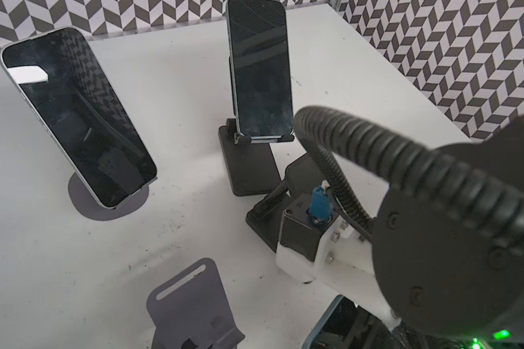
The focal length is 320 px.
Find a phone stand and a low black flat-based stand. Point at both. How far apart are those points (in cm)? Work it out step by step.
Phone stand: at (85, 207), depth ≈ 37.3 cm
Low black flat-based stand: at (251, 163), depth ≈ 45.9 cm
Offset across the image ≈ 19.8 cm
Depth offset = 45.9 - 37.3 = 8.6 cm
Total distance = √(offset across the image² + depth offset²) = √(19.8² + 8.6²) = 21.6 cm
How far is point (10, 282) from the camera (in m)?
0.314
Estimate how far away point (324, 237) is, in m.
0.202
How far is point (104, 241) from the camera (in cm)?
35.8
